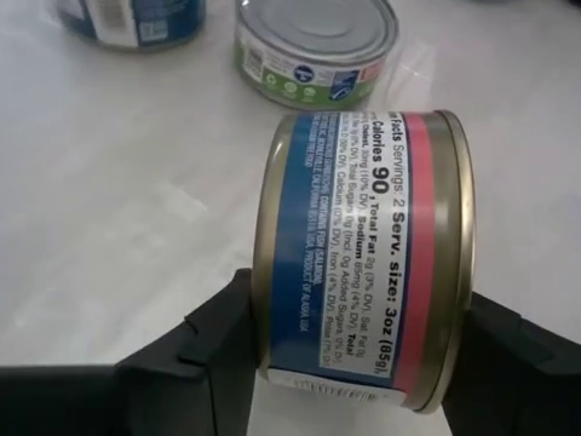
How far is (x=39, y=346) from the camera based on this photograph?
13.2 centimetres

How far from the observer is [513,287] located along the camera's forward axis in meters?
0.175

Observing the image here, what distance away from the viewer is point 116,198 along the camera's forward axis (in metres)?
0.165

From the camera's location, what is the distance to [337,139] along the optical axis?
9.0 centimetres

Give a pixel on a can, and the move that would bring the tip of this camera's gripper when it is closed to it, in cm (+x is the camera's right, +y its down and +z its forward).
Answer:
[364, 254], offset (0.2, -1.3, -3.1)

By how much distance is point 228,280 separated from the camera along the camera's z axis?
0.155 m

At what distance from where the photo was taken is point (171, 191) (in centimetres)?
17.1

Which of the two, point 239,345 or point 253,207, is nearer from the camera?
point 239,345

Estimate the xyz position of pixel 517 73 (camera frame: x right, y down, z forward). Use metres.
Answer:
(0.155, -0.099, 0.263)

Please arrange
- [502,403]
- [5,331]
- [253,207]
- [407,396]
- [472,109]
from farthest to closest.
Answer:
[472,109], [253,207], [5,331], [407,396], [502,403]

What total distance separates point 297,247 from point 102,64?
17.6 centimetres

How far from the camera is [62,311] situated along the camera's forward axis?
13.9cm

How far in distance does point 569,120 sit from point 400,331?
0.809 ft

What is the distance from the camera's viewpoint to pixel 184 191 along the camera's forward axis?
17.2cm

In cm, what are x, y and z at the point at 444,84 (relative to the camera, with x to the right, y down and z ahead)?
(9.7, -8.4, 24.2)
